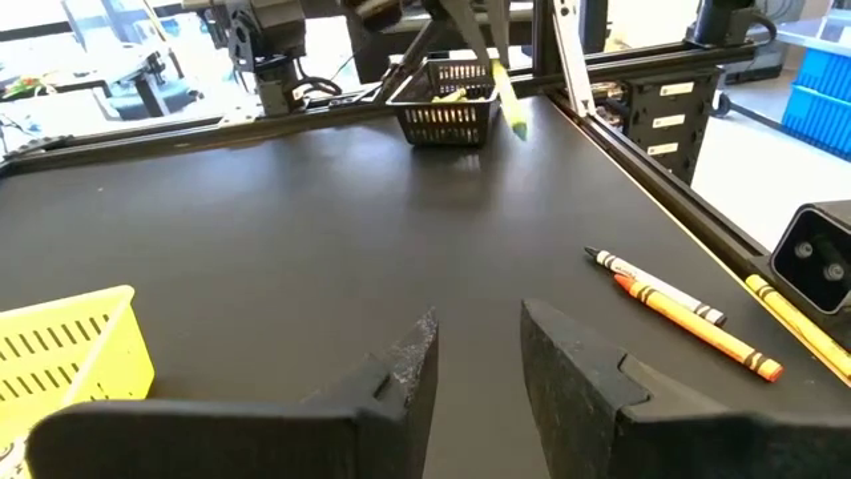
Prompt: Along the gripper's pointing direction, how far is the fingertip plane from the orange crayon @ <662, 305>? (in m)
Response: 0.115

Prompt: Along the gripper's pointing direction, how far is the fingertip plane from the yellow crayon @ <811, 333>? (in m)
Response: 0.090

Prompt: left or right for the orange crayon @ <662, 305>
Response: right

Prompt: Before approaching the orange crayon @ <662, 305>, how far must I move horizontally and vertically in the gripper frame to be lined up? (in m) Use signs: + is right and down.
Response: (0.119, 0.058)

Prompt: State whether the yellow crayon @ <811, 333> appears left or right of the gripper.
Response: right

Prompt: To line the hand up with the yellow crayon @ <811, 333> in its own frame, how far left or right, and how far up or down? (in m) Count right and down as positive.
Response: (0.182, 0.060)

